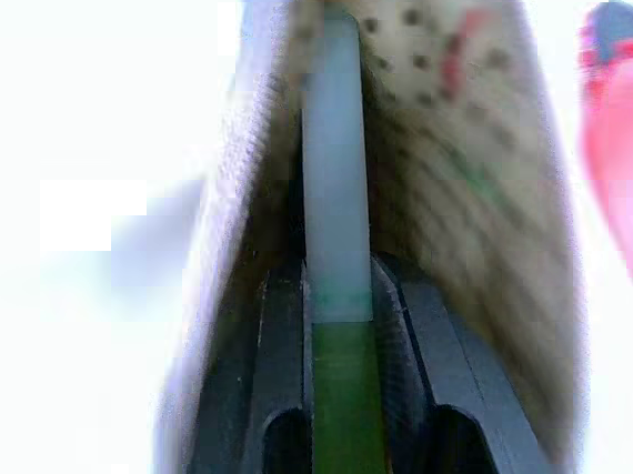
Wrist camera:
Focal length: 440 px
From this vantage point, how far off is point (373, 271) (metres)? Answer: 0.089m.
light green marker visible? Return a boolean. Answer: True
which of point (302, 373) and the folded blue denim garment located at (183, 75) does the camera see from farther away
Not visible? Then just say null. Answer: null
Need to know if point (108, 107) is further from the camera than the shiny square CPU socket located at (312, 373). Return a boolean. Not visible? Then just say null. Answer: null
